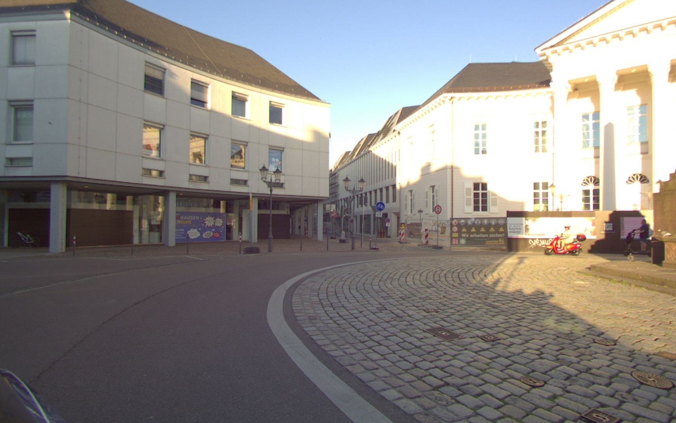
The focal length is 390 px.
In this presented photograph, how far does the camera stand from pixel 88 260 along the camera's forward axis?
16.7m

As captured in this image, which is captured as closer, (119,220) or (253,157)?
(119,220)

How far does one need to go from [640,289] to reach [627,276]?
4.68ft

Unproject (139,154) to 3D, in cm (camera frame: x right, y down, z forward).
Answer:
(-1157, -322, 2258)

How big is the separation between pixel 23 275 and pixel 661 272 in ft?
53.5

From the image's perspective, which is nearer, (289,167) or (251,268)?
(251,268)

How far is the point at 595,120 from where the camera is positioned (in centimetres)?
3097

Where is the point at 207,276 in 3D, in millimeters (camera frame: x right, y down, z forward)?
(-3577, 1742, 10671)

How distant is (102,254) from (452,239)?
20.3m

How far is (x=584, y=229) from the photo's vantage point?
23.3 m

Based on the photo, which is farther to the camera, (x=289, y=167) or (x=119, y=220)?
(x=289, y=167)

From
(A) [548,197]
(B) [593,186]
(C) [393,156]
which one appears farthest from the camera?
(C) [393,156]

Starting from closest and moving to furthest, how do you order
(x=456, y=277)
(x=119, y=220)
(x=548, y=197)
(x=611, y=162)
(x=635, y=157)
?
1. (x=456, y=277)
2. (x=119, y=220)
3. (x=611, y=162)
4. (x=635, y=157)
5. (x=548, y=197)

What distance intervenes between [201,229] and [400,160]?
26818mm

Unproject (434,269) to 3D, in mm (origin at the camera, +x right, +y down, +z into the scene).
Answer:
(2915, 1691, 11639)

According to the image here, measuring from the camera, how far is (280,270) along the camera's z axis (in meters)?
11.8

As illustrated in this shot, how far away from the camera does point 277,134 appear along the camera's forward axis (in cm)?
3060

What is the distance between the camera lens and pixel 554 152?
3309cm

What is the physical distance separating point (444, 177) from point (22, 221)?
1225 inches

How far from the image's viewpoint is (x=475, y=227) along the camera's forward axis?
2488 centimetres

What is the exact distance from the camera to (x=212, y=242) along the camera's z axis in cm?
3009

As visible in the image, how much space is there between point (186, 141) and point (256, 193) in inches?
246

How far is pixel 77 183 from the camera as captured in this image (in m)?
19.6
